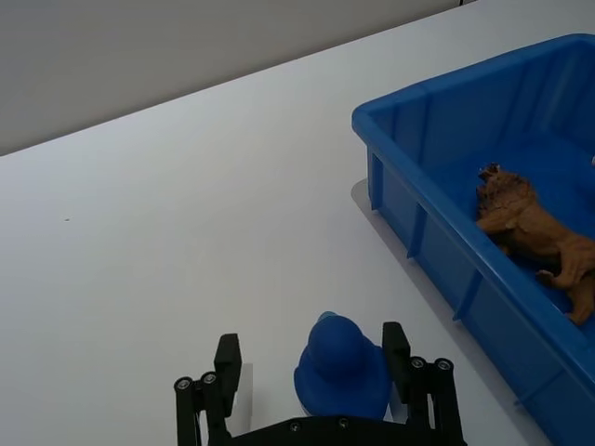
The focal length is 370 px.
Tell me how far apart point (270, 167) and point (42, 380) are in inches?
7.80

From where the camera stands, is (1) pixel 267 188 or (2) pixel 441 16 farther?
(2) pixel 441 16

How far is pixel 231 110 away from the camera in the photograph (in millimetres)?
348

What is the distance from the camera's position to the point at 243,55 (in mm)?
411

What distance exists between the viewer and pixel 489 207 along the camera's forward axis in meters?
0.212

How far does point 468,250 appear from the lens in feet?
0.484

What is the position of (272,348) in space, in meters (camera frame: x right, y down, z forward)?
(-0.015, 0.073, 0.203)

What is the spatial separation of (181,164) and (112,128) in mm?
105

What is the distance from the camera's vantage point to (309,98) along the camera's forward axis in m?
0.347

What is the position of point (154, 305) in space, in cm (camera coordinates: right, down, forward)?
(-8.8, 5.4, 22.3)

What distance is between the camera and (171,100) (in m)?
0.370

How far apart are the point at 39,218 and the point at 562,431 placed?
0.344 metres

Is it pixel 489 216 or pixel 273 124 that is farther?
pixel 273 124

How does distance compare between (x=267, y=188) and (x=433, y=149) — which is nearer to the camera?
(x=433, y=149)

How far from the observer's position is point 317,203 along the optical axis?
265 millimetres

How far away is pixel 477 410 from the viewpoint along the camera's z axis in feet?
0.577

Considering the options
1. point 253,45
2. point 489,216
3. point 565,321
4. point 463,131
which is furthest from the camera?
point 253,45

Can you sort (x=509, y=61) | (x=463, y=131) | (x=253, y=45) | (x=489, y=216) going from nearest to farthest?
(x=489, y=216) → (x=509, y=61) → (x=463, y=131) → (x=253, y=45)

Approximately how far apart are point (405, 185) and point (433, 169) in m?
0.106

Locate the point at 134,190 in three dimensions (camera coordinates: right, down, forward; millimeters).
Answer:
(-131, -22, 290)

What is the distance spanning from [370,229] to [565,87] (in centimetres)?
17.5

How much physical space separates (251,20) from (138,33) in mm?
116

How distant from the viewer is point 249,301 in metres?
0.221
